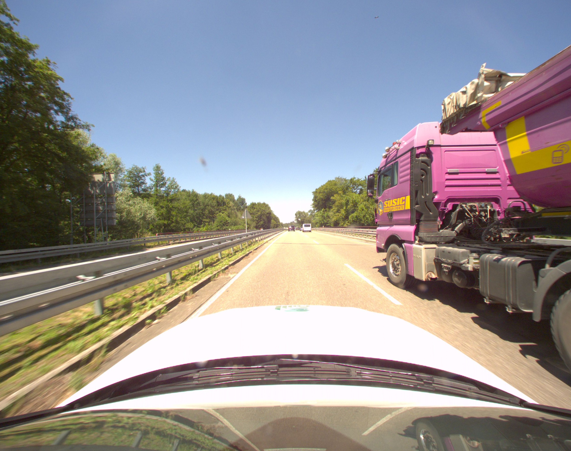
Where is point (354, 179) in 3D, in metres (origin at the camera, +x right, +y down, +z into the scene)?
(16.85, -11.47, 55.69)

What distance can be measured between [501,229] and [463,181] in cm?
134

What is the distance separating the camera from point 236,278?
19.7ft

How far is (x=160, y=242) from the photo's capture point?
22150 mm

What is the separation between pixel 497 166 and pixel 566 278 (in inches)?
89.6

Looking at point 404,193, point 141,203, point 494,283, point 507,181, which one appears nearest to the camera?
point 494,283

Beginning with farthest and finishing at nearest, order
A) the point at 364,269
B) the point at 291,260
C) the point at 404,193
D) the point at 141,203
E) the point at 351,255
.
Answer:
the point at 141,203 > the point at 351,255 > the point at 291,260 > the point at 364,269 > the point at 404,193

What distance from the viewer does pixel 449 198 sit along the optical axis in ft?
11.6

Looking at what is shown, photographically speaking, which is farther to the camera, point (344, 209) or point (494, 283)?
point (344, 209)

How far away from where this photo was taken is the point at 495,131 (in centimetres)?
362

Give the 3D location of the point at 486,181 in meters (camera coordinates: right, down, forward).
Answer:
(3.26, -0.70, 3.54)

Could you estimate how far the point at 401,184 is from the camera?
4.87 meters

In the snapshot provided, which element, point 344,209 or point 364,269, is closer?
point 364,269

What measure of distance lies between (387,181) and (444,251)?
2.36 meters

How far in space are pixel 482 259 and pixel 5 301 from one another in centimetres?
570

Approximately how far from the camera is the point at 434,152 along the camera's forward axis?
376 centimetres

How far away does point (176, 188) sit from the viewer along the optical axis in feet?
176

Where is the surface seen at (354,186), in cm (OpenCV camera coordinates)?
(1767, -1022, 5820)

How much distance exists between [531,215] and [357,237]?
1755cm

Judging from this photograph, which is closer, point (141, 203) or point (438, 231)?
point (438, 231)

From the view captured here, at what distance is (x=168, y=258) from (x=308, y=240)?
46.5 ft

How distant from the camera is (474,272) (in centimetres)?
320

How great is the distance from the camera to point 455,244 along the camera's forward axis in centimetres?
352
